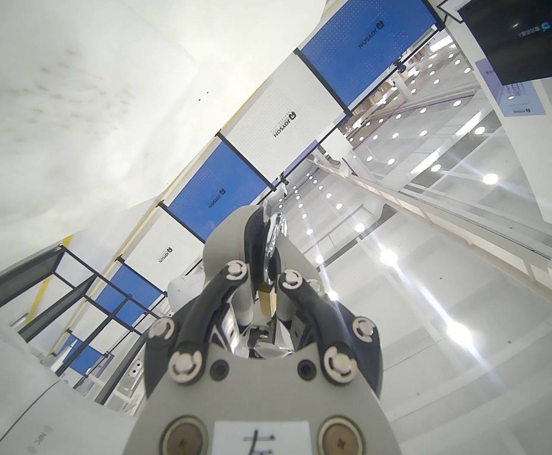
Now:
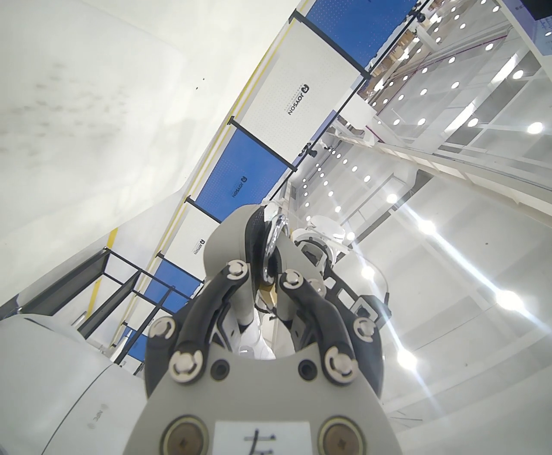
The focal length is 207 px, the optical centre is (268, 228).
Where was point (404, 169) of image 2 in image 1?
[373, 202]
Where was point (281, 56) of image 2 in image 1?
[273, 82]
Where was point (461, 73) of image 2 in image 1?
[430, 123]
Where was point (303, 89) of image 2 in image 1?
[290, 116]
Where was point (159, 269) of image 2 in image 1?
[117, 274]
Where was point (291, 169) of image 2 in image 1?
[270, 188]
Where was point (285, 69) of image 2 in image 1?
[275, 94]
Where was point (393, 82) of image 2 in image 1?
[370, 122]
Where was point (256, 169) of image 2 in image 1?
[236, 183]
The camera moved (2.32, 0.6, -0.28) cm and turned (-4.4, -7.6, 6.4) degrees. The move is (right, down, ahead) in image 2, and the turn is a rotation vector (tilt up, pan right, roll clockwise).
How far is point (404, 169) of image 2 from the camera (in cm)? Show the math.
In image 1: (373, 202)
Lens distortion: small
With the camera's turn undone = (373, 202) rotated by (4.4, 7.6, -6.4) degrees = (407, 168)
Disparity in x = 407 - 404 = 3 px, too small to triangulate
Depth by eye ~ 955.5 cm
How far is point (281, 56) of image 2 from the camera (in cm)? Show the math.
In image 1: (273, 82)
Lens distortion: too large to triangulate
Depth by eye ~ 250.3 cm
